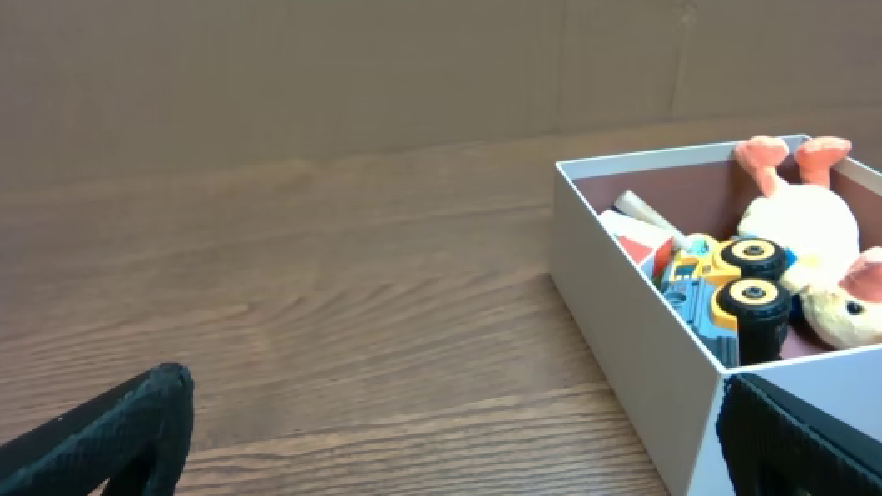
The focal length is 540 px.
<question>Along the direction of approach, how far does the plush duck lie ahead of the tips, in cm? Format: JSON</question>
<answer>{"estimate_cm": 18.7}</answer>
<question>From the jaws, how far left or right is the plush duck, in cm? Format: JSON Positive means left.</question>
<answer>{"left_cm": -22.3}</answer>
